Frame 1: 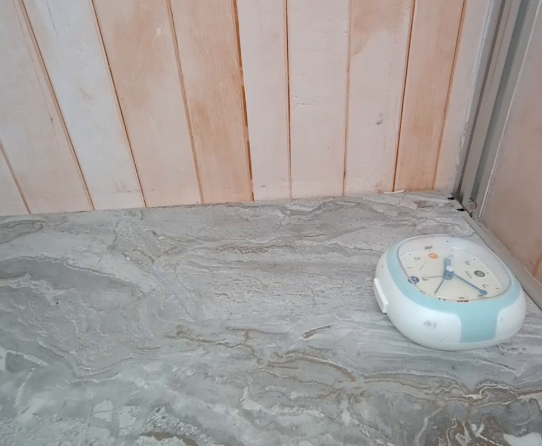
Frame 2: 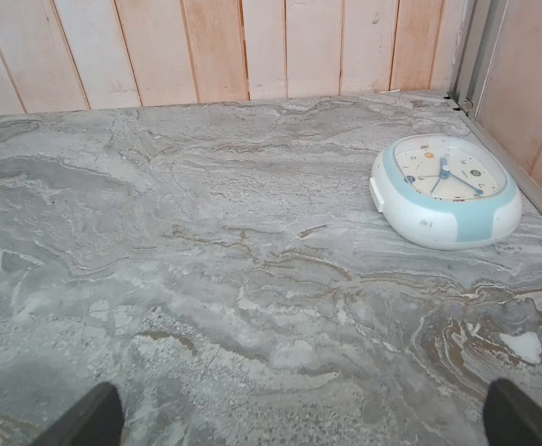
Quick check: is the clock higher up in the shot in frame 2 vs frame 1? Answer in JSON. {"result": "yes"}
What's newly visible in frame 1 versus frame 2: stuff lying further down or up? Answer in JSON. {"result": "up"}
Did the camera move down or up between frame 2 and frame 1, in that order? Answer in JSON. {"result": "up"}
